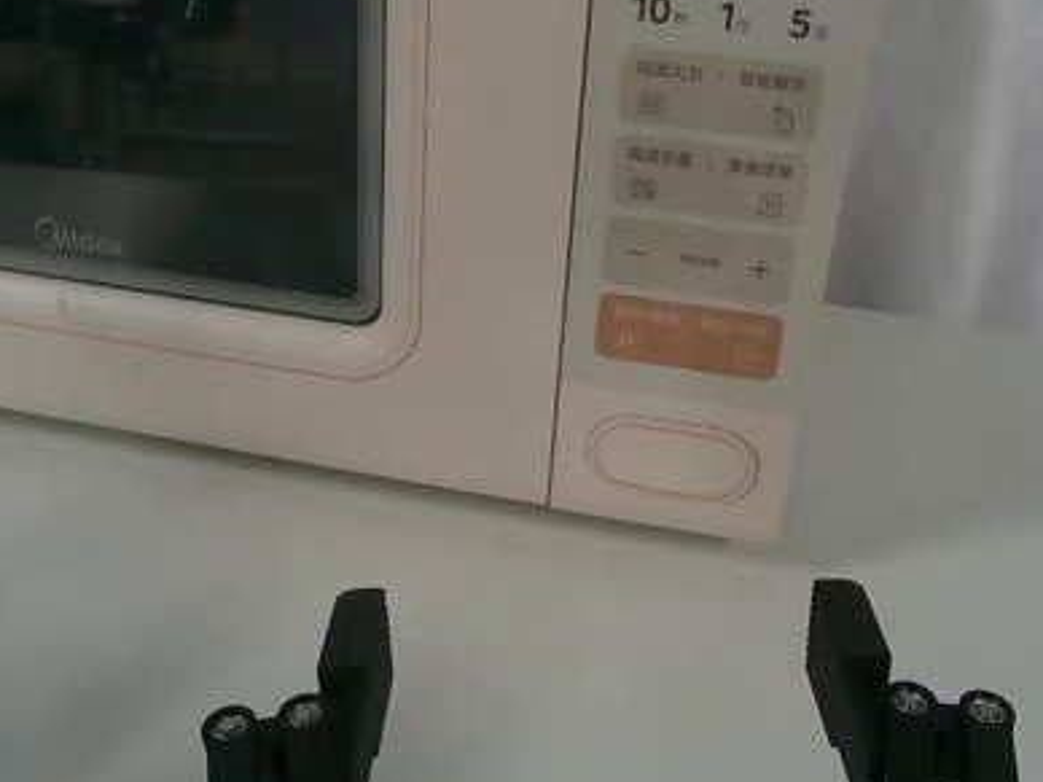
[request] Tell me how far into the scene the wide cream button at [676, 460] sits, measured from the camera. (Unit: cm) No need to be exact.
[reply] About 36cm
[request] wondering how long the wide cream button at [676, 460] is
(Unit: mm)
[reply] About 58mm
